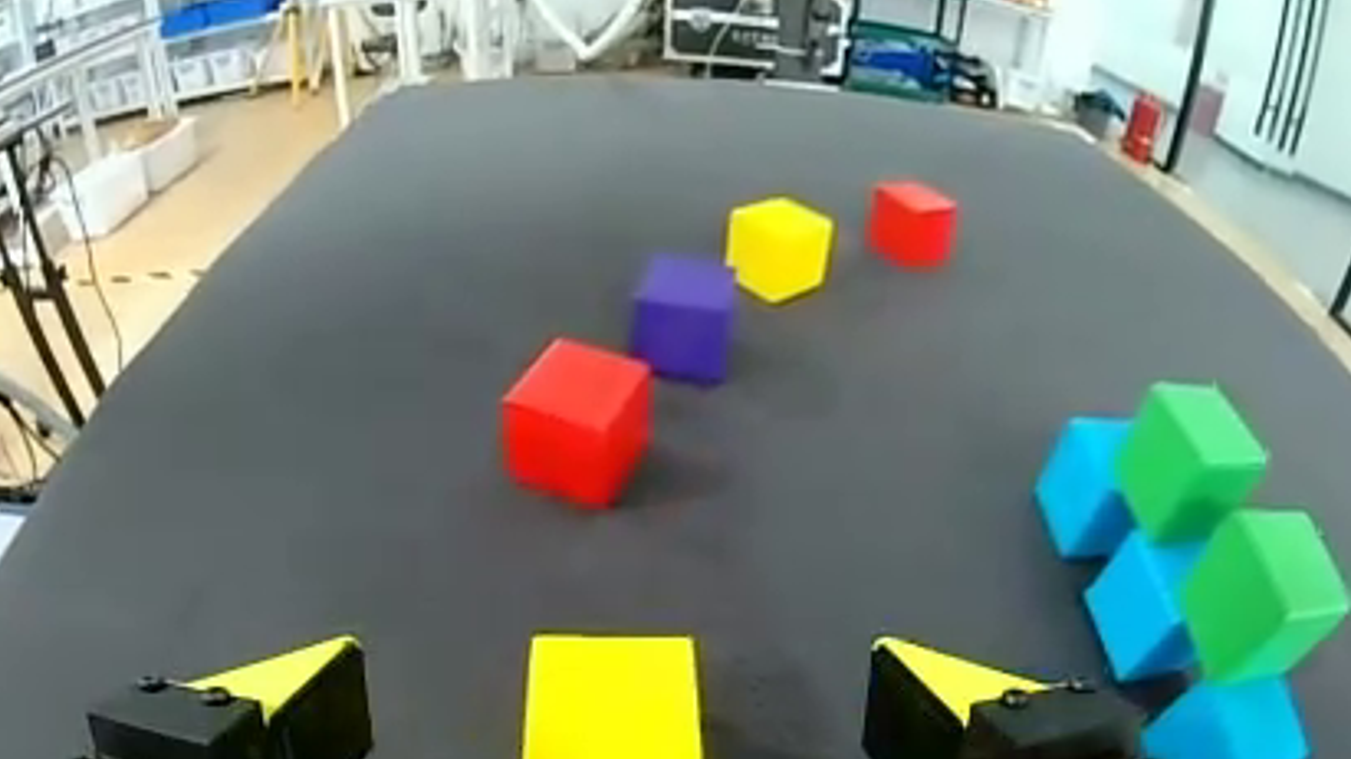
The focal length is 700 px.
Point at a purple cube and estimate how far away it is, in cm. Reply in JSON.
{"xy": [688, 320], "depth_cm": 21.8}
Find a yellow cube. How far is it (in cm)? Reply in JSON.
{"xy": [609, 737], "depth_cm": 10.7}
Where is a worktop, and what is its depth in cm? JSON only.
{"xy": [297, 402], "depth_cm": 21.6}
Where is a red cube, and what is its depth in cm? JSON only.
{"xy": [576, 422], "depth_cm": 17.0}
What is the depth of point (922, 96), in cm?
351.8
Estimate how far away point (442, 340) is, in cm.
24.6
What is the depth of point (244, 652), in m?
0.143
